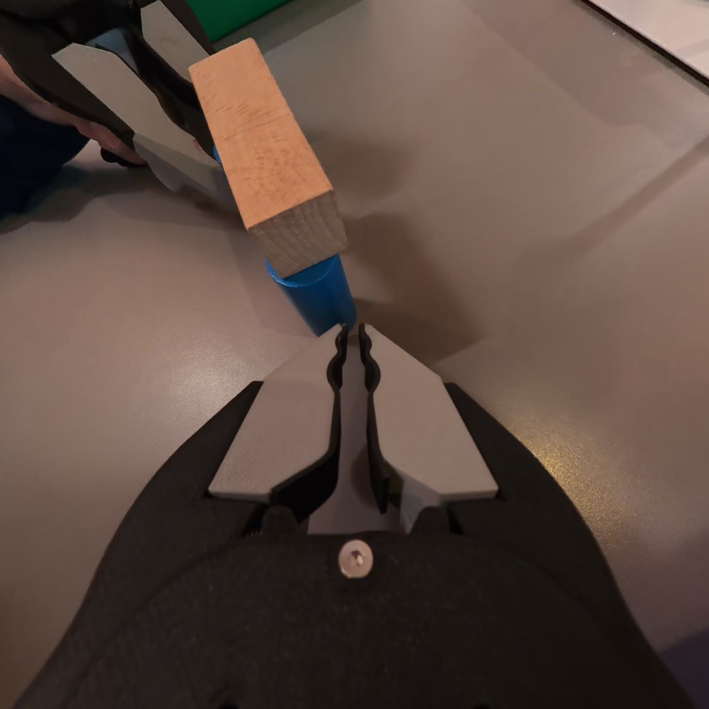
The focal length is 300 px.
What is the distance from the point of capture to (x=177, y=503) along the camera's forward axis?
0.061 metres

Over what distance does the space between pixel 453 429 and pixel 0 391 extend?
0.288 m

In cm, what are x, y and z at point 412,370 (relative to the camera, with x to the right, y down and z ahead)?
(2.0, 0.5, 10.1)

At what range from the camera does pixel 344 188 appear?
0.672 feet

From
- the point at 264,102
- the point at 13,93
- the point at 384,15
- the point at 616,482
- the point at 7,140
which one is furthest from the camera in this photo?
the point at 384,15

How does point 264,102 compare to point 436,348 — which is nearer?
point 264,102

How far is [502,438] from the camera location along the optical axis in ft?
0.251

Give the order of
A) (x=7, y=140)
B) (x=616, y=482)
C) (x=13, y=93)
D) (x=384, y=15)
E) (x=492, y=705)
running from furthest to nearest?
1. (x=384, y=15)
2. (x=7, y=140)
3. (x=13, y=93)
4. (x=616, y=482)
5. (x=492, y=705)

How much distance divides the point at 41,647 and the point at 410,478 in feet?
0.718

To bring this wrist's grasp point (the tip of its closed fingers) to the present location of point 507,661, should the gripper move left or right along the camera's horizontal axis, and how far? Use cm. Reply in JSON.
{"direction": "right", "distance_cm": 2.1}

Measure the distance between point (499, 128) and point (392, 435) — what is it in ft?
0.751

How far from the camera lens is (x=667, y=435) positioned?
13.3cm

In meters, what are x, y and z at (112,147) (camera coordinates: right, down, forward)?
(-0.171, -0.146, 0.210)

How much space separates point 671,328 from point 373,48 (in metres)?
0.293

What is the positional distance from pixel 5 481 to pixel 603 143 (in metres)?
0.416

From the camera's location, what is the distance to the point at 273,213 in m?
0.090

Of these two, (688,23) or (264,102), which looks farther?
(688,23)

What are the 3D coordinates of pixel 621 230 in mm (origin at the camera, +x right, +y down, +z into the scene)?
(148, -69, 165)

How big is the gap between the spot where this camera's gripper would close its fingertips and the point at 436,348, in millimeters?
47

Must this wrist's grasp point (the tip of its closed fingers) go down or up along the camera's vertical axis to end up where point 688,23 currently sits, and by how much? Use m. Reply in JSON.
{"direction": "up", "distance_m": 0.203}

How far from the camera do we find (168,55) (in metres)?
0.161

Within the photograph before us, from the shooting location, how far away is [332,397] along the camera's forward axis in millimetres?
89

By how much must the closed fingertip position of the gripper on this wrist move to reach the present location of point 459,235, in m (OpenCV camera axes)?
(0.064, -0.058, 0.028)

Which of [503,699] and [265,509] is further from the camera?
[265,509]

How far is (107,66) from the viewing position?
14.8 cm

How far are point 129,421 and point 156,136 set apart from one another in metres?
0.159

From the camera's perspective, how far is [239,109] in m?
0.107
